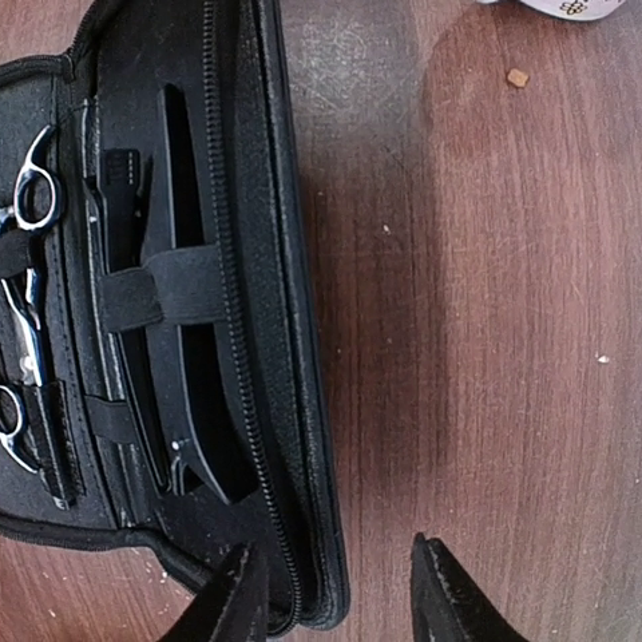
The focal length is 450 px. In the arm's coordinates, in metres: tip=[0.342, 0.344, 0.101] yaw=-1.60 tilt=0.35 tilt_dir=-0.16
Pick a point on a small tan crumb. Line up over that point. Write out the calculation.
Small tan crumb: at (516, 76)
Going straight down, the gripper lands at: (336, 530)
Error right in the image ≈ 0.083 m
Error up in the image ≈ 0.150 m
Image right, in the arm's axes = (cos(yaw), sin(yaw)) = (cos(-1.60), sin(-1.60)) = (-0.029, -1.000)
Image up, in the arm's axes = (-sin(yaw), cos(yaw)) = (1.000, -0.029)
Move = error right · image right + error up · image up = 0.083 · (-0.029, -1.000) + 0.150 · (1.000, -0.029) = (0.148, -0.087) m
Goal = tip + move = (0.342, 0.344) + (0.148, -0.087) = (0.490, 0.257) m
Length of the move = √(0.148² + (-0.087)²) = 0.172 m
Already lined up (within 0.02 m)? 0.172 ≥ 0.02, so no
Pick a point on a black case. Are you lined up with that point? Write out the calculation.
Black case: at (181, 80)
Going straight down, the gripper lands at: (336, 530)
Error right in the image ≈ -0.039 m
Error up in the image ≈ 0.119 m
Image right, in the arm's axes = (cos(yaw), sin(yaw)) = (cos(-1.60), sin(-1.60)) = (-0.029, -1.000)
Image up, in the arm's axes = (-sin(yaw), cos(yaw)) = (1.000, -0.029)
Move = error right · image right + error up · image up = -0.039 · (-0.029, -1.000) + 0.119 · (1.000, -0.029) = (0.120, 0.036) m
Goal = tip + move = (0.342, 0.344) + (0.120, 0.036) = (0.462, 0.380) m
Length of the move = √(0.120² + 0.036²) = 0.125 m
Lined up (within 0.02 m)? 0.125 ≥ 0.02, so no
